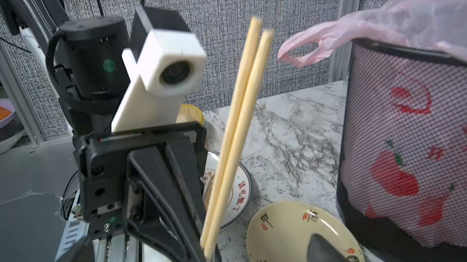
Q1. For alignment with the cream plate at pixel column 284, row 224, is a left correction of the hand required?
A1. nope

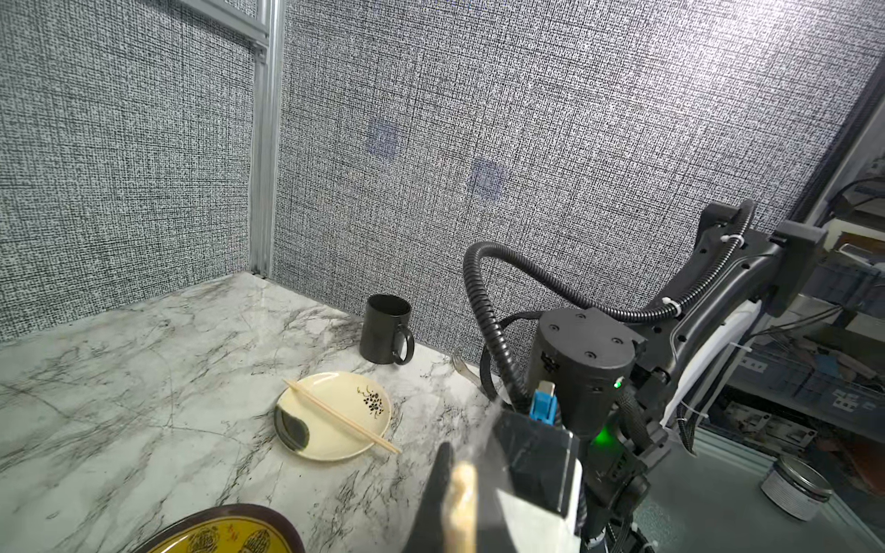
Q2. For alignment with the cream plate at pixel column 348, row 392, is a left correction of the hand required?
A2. yep

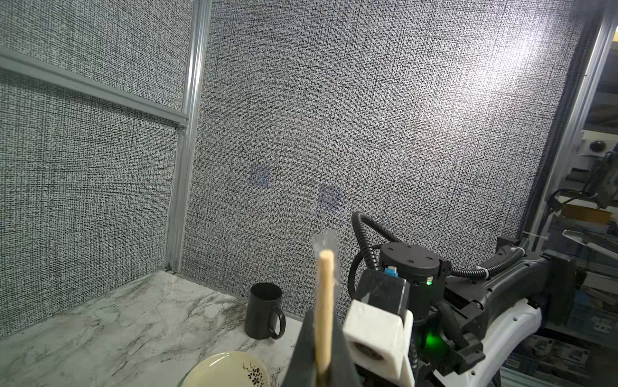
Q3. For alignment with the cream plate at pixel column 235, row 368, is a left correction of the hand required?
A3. yep

